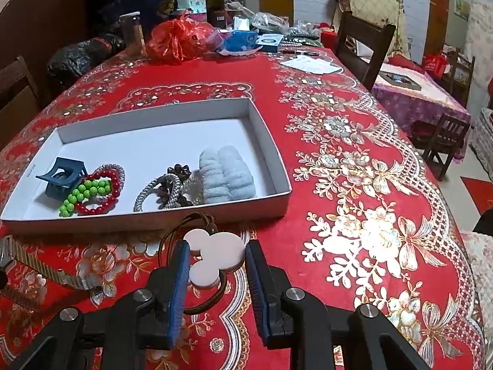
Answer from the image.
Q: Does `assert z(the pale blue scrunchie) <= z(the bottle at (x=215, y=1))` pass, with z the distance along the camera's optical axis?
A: yes
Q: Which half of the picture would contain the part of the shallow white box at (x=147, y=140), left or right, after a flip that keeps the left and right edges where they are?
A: left
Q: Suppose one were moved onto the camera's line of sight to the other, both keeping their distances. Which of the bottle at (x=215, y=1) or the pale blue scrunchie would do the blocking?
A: the pale blue scrunchie
